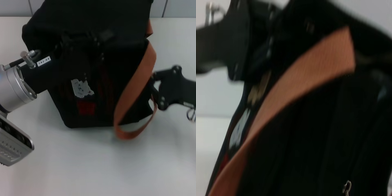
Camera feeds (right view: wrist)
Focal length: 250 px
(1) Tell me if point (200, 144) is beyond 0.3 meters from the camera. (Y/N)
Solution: Y.
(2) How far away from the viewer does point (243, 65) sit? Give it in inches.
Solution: Its depth is about 6.8 inches.
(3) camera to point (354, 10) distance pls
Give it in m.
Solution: That's 0.655 meters.
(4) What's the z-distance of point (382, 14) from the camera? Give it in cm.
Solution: Somewhere near 58.3 centimeters.
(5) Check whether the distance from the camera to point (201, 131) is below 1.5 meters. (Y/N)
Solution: Y.
